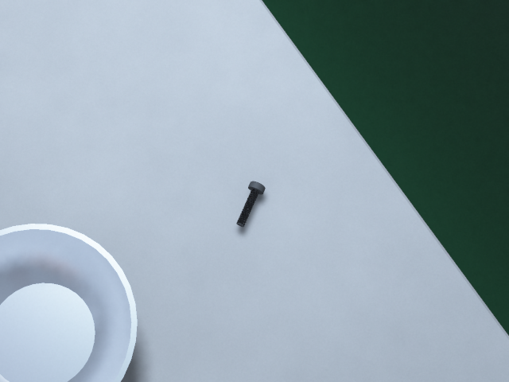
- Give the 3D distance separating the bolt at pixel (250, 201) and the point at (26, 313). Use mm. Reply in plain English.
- Estimated: 139 millimetres.
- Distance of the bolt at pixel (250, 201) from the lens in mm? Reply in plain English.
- 506 millimetres from the camera.
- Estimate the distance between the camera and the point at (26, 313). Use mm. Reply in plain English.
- About 489 millimetres.
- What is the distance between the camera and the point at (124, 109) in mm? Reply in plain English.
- It's about 530 millimetres away.
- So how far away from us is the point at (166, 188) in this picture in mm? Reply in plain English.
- 516 millimetres, roughly.
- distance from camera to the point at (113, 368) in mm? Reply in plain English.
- Roughly 464 millimetres.
